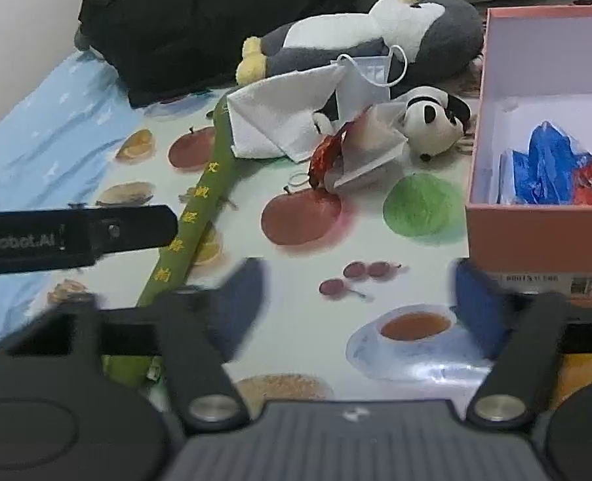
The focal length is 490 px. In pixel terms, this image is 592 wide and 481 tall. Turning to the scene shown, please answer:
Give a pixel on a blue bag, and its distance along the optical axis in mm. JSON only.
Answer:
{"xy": [547, 166], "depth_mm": 387}

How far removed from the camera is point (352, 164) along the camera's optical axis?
0.483 metres

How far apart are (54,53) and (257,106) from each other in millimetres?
1509

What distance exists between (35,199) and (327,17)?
50.6 cm

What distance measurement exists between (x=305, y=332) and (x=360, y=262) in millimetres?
84

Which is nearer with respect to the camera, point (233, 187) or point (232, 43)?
point (233, 187)

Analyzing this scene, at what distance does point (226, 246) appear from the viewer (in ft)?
1.648

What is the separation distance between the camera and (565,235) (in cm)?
26.6

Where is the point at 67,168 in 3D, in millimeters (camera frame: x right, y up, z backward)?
(-366, 100, -712)

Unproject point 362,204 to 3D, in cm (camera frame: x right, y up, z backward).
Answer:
(6.8, 3.7, -49.3)

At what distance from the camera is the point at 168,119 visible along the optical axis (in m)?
0.731

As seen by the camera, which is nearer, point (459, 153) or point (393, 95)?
point (459, 153)

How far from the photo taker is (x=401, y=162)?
1.712ft

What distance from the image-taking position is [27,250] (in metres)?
0.151

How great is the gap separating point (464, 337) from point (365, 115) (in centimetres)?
24.3

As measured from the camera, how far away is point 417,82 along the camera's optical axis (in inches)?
23.32

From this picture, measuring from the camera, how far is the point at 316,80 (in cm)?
53.6

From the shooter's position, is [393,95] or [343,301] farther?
[393,95]
